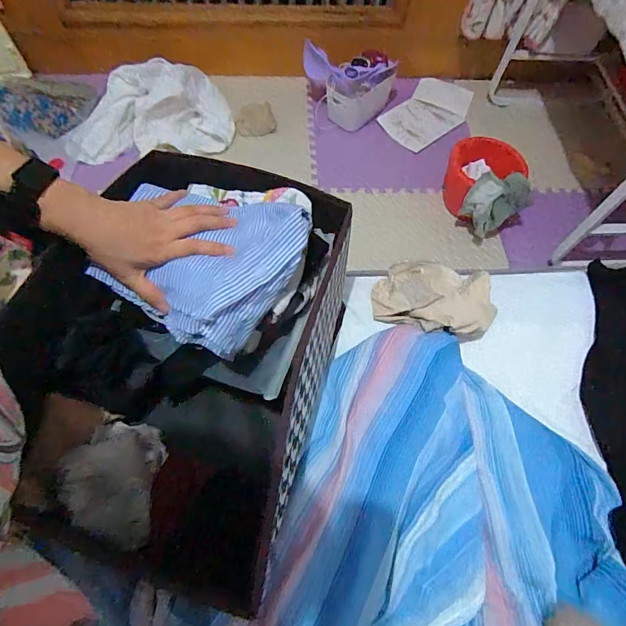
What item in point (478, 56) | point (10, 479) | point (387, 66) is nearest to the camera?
point (10, 479)

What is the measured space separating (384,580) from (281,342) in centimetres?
27.9

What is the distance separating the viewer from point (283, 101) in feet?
4.67

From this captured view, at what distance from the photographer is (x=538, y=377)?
591 mm

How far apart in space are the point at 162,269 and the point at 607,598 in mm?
601

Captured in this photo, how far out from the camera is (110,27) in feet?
4.61

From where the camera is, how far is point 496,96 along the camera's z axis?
5.094 feet

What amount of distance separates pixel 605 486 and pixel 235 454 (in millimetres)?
461

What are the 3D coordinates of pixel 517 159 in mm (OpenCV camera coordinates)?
(595, -447, 1165)

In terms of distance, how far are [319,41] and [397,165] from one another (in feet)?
1.73

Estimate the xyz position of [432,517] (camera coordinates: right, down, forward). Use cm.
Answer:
(13.9, 23.6, 46.3)

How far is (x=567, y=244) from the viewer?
105.5 centimetres

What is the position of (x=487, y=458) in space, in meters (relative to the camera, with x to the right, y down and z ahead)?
(0.218, 0.182, 0.500)

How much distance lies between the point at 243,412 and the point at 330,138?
1.18 meters

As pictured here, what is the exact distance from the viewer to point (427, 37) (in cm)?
143.2

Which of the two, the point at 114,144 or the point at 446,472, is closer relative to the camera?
the point at 446,472

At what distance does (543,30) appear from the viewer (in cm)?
127.4

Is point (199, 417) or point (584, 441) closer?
point (199, 417)

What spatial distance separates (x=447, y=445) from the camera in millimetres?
494

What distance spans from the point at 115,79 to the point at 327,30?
2.426 ft

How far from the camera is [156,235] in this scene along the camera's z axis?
43.5cm

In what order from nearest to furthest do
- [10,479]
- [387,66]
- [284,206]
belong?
[10,479]
[284,206]
[387,66]

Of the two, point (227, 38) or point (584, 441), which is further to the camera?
point (227, 38)
